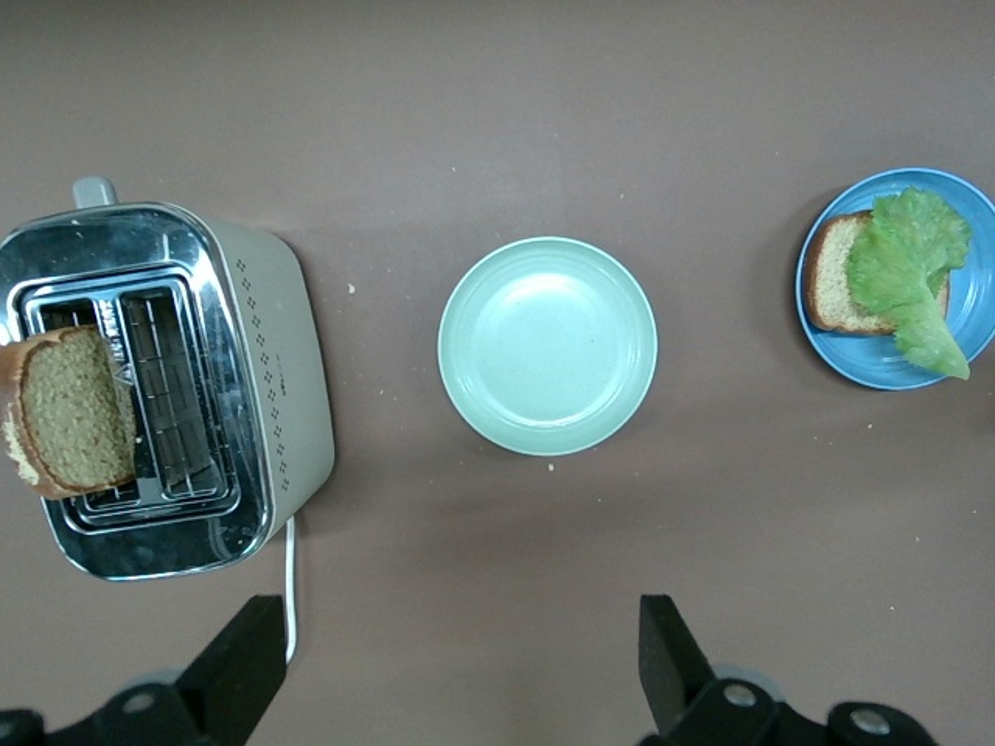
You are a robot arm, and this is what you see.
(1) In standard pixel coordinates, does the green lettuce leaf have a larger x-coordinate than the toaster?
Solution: Yes.
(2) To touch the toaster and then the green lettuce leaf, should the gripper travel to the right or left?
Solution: Right.
